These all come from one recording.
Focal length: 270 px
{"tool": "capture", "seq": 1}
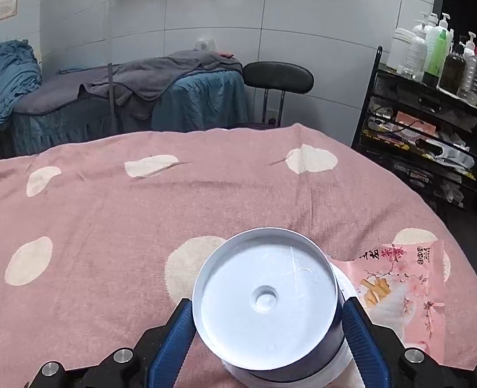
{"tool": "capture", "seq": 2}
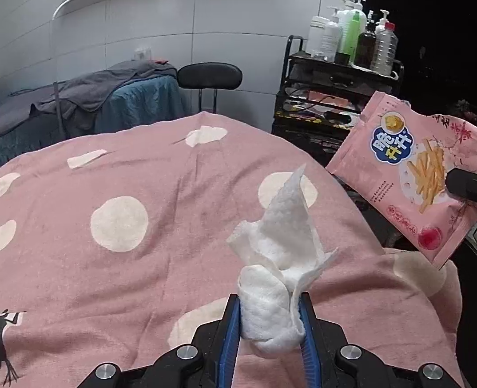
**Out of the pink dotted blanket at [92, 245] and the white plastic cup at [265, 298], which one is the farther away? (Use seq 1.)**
the pink dotted blanket

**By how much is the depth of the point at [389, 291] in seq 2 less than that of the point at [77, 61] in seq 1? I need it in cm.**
156.3 centimetres

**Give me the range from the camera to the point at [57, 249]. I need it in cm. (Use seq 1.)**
22.9 centimetres

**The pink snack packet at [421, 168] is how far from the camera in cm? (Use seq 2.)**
16.5 centimetres

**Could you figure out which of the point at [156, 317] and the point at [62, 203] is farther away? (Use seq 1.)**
the point at [62, 203]

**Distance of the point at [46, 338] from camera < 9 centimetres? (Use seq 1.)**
no

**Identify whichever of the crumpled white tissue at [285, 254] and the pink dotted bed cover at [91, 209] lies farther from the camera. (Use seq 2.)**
the pink dotted bed cover

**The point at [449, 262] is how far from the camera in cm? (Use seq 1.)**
19.5 centimetres

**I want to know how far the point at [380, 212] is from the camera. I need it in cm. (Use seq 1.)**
24.2 centimetres

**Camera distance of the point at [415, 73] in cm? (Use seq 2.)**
236.9 centimetres

